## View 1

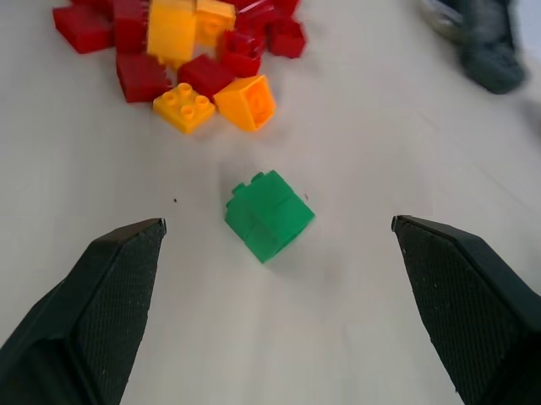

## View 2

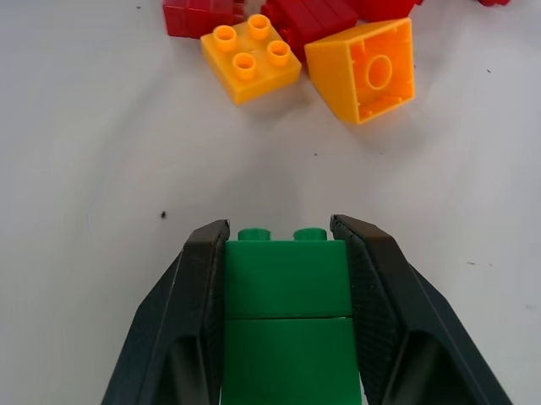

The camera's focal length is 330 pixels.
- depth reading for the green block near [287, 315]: 0.076 m
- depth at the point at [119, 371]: 0.055 m
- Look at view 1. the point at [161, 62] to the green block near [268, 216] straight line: 0.152 m
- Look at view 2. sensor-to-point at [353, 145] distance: 0.150 m
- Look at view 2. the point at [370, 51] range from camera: 0.130 m
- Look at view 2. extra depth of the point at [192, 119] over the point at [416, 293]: 0.087 m
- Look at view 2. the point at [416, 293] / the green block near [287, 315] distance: 0.028 m
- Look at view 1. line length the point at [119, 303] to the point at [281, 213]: 0.135 m
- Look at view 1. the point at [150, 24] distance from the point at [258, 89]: 0.088 m
